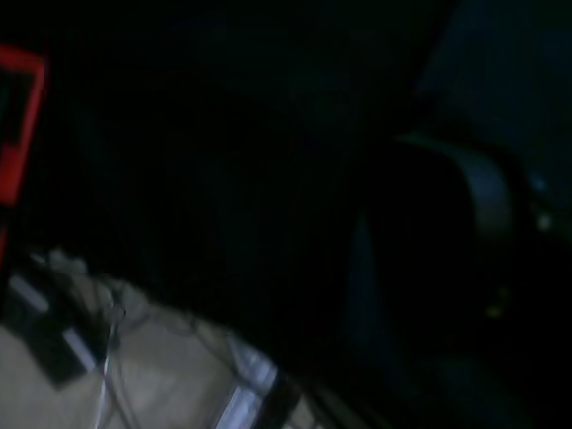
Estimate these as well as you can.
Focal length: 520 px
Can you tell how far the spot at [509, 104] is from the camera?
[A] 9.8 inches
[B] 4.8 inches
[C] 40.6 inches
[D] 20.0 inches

A

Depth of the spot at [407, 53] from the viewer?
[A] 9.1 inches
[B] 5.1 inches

A

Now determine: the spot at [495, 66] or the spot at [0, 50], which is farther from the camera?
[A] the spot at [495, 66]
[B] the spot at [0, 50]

A

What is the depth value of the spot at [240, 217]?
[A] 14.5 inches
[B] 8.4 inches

B

